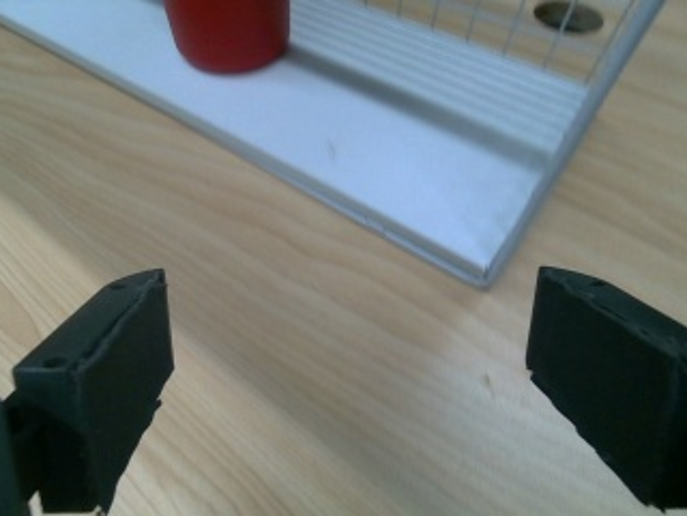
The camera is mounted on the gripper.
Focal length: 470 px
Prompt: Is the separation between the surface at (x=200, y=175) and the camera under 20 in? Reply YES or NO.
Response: YES

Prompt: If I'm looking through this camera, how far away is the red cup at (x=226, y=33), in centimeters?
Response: It's about 26.0 cm away.

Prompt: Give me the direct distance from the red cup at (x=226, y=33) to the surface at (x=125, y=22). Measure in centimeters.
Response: About 10.4 cm apart.

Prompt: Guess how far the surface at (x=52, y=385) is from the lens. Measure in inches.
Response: Roughly 2.3 in from the viewpoint.

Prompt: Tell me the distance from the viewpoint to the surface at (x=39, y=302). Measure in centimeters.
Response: The depth is 20.0 cm.

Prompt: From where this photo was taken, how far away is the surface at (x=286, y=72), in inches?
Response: Estimated at 11.2 in.

